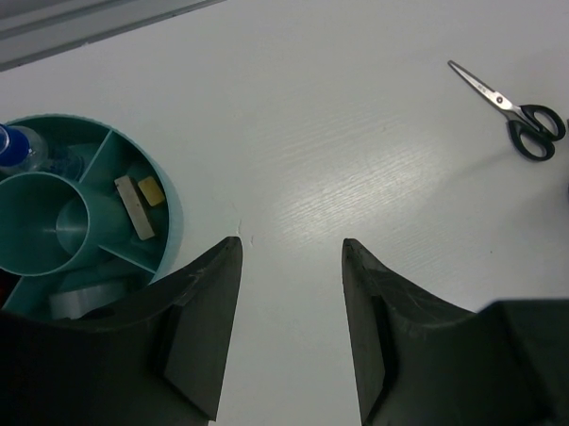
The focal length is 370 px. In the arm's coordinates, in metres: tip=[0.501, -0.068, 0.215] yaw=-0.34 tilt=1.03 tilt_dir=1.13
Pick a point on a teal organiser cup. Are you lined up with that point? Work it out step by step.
Teal organiser cup: at (58, 219)
Spot straight below the gripper: (261, 250)
Gap right in the image ≈ -0.166 m
Gap up in the image ≈ 0.024 m
Image right, in the arm's axes = (cos(yaw), sin(yaw)) = (cos(-0.34), sin(-0.34)) = (0.943, -0.333)
Image up, in the arm's axes = (-sin(yaw), cos(yaw)) = (0.333, 0.943)
Move = gap right × image right + gap up × image up = -0.166 × (0.943, -0.333) + 0.024 × (0.333, 0.943) = (-0.149, 0.078) m
Target = tip + move = (0.501, -0.068) + (-0.149, 0.078) = (0.352, 0.010) m
Distance to move = √((-0.149)² + 0.078²) = 0.168 m
Lined up (within 0.02 m)? 0.168 ≥ 0.02, so no
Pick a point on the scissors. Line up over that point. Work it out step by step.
Scissors: at (525, 124)
Spot straight below the gripper: (261, 250)
Gap right in the image ≈ 0.289 m
Gap up in the image ≈ 0.138 m
Image right, in the arm's axes = (cos(yaw), sin(yaw)) = (cos(-0.34), sin(-0.34)) = (0.943, -0.333)
Image up, in the arm's axes = (-sin(yaw), cos(yaw)) = (0.333, 0.943)
Move = gap right × image right + gap up × image up = 0.289 × (0.943, -0.333) + 0.138 × (0.333, 0.943) = (0.318, 0.034) m
Target = tip + move = (0.501, -0.068) + (0.318, 0.034) = (0.819, -0.034) m
Distance to move = √(0.318² + 0.034²) = 0.320 m
Lined up to begin with (within 0.02 m)? 0.320 ≥ 0.02, so no
